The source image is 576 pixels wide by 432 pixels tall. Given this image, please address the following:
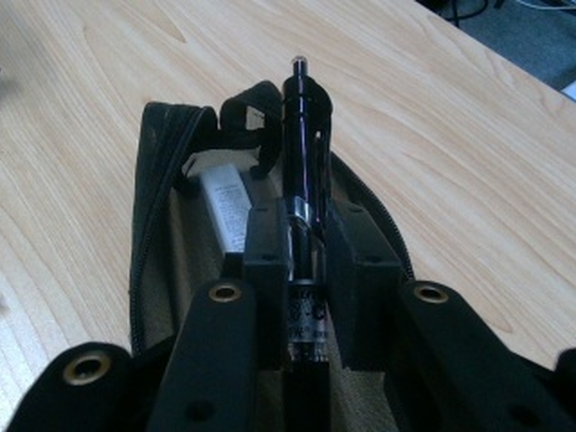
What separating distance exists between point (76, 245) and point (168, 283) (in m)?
0.053

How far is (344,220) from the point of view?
94 mm

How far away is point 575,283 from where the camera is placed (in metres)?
0.217

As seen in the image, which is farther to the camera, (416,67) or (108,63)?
(416,67)

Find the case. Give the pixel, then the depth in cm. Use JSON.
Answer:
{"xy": [164, 180], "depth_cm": 14.5}

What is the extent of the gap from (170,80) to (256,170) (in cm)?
10.6

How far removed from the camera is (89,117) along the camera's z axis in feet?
0.770

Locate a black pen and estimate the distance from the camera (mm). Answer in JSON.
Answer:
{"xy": [303, 135], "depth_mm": 123}

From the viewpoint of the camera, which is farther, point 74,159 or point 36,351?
point 74,159

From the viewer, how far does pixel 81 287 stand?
181mm

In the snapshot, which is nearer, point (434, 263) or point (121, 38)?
point (434, 263)

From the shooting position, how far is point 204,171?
201 mm

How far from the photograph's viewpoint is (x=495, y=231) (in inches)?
8.99

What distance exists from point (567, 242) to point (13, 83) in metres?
0.352

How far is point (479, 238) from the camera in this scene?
0.225m

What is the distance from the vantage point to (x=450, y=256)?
21.6 centimetres

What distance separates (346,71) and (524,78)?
0.452ft

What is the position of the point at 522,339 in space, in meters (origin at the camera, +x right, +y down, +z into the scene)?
(0.114, 0.060, 0.197)

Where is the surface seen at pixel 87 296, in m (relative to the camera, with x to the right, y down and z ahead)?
(-0.095, 0.038, 0.179)
